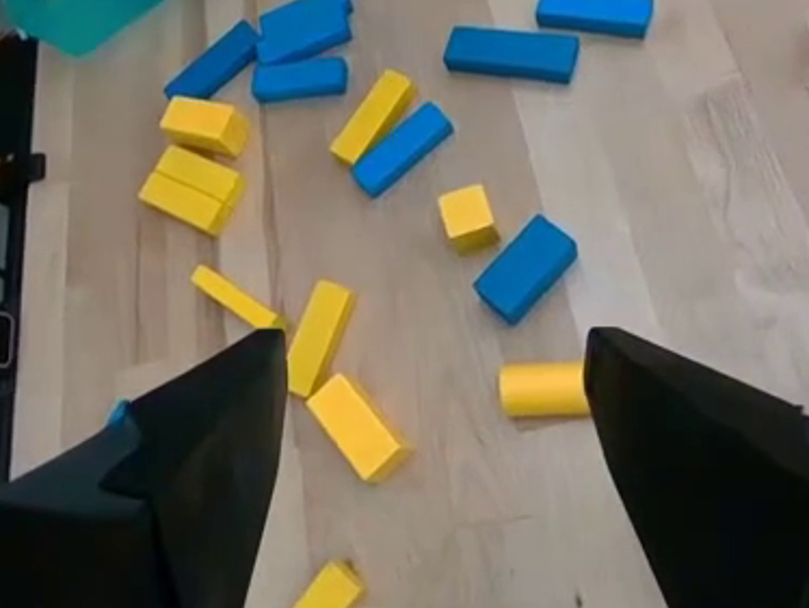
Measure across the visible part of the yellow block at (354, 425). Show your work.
Actual span ~ 6.5 cm
Endpoints: (322, 385), (392, 470)
Apparent span = sqrt((392 - 322)**2 + (470 - 385)**2) = 110 px
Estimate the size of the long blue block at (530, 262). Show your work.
Actual span ~ 6.1 cm
Endpoints: (491, 305), (561, 231)
Apparent span = sqrt((561 - 491)**2 + (305 - 231)**2) = 102 px
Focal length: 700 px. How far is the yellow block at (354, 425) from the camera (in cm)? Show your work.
Depth = focal length * actual span / apparent span = 700 * 6.5 / 110 = 41.4 cm
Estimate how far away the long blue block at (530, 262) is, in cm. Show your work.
Depth = focal length * actual span / apparent span = 700 * 6.1 / 102 = 41.9 cm
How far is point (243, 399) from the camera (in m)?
0.081
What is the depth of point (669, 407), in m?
0.081
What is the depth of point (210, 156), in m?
0.555
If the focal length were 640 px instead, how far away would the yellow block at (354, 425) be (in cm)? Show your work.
Depth = focal length * actual span / apparent span = 640 * 6.5 / 110 = 37.8 cm
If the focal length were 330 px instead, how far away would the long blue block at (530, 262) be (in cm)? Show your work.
Depth = focal length * actual span / apparent span = 330 * 6.1 / 102 = 19.7 cm
